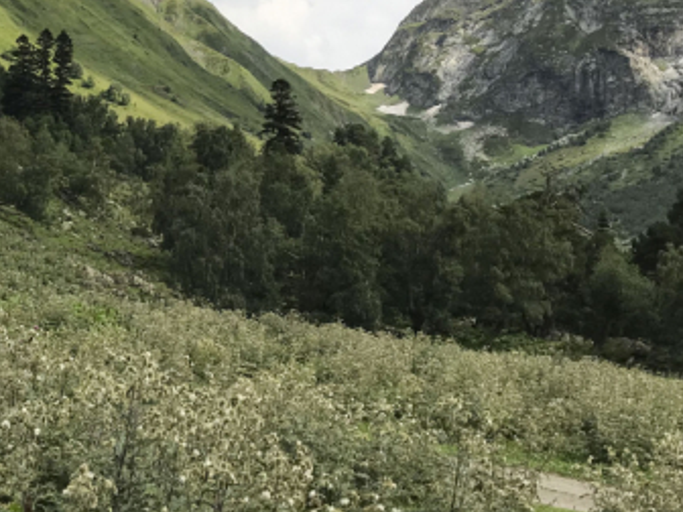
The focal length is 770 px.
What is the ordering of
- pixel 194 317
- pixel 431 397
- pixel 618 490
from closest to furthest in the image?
pixel 618 490, pixel 431 397, pixel 194 317

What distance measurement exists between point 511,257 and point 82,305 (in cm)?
4191

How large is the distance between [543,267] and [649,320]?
8.02 meters

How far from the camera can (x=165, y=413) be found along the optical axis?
9.04 m

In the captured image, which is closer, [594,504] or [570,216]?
[594,504]

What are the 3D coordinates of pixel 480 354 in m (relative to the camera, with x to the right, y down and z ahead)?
(5.56, 3.87, 35.23)

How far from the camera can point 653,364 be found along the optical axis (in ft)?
194

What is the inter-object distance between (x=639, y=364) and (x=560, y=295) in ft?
38.6

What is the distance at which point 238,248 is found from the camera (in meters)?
61.5

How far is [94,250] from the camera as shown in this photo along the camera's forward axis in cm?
6088

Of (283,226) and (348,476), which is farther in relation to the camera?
(283,226)

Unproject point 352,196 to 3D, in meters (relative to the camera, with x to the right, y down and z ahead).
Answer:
(0.71, -5.50, 69.66)

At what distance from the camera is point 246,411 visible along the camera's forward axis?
1025 centimetres

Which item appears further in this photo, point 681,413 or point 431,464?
point 681,413

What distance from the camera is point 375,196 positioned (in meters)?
72.3

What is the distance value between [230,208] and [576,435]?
43.4m

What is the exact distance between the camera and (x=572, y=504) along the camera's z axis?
653 inches

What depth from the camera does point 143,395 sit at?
29.9 ft

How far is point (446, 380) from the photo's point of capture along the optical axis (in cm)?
2356

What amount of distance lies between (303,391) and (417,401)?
6.24 metres

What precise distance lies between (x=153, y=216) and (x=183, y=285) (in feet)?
42.3

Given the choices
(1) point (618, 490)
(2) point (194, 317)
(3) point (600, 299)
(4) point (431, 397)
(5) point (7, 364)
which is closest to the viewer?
(5) point (7, 364)

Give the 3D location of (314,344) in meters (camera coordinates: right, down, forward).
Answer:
(-1.19, 3.12, 29.87)
